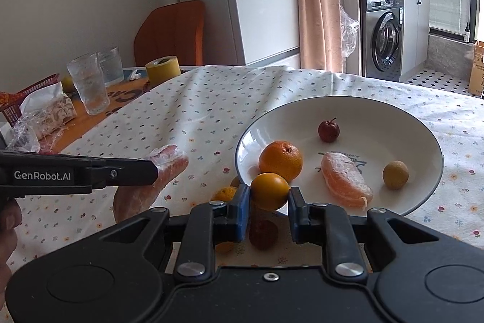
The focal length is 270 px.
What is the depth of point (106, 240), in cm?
6.4
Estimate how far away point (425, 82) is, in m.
2.170
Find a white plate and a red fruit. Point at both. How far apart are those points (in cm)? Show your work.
White plate: at (378, 135), depth ≈ 30.7 cm
Red fruit: at (328, 130), depth ≈ 31.6 cm
Difference across the image ≈ 6.2 cm
Depth difference = 31.6 - 30.7 = 0.9 cm
Distance = √(difference across the image² + depth difference²) = √(6.2² + 0.9²) = 6.3 cm
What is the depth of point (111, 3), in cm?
109.5
